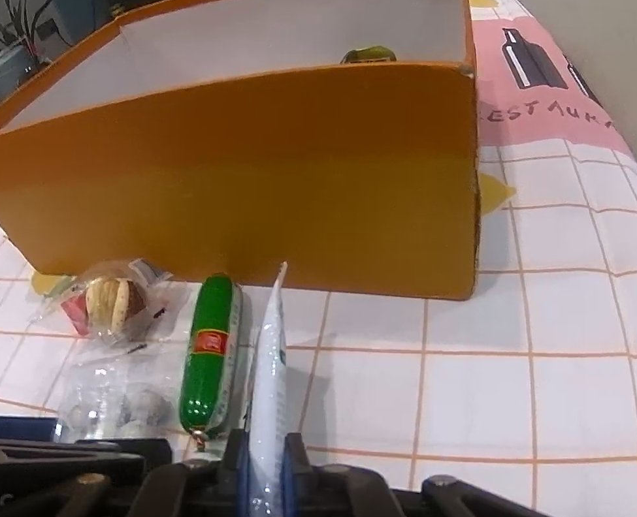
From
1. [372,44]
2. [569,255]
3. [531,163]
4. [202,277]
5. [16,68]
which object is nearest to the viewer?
[569,255]

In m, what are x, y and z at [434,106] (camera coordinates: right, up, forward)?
(0.040, 0.052, 0.158)

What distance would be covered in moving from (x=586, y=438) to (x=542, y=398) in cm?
2.5

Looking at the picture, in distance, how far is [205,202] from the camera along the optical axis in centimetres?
21.8

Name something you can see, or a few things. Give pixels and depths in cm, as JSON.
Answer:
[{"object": "white snack packet", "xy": [268, 372], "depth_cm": 14.3}, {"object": "sausage", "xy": [210, 352], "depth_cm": 20.4}]

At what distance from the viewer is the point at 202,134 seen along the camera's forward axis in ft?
0.624

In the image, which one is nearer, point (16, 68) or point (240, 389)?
point (240, 389)

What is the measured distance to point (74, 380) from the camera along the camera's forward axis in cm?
22.9

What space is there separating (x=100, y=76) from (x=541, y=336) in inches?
14.65

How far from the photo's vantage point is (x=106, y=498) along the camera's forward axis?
0.075m

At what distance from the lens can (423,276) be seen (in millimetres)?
218

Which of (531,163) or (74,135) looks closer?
(74,135)

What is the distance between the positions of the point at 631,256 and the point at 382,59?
181 mm

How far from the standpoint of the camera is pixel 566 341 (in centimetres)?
19.6

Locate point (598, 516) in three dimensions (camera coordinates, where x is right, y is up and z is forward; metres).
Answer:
(0.106, -0.089, 0.140)

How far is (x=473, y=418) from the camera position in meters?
0.181

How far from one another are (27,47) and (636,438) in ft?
6.623

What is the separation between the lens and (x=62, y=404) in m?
0.220
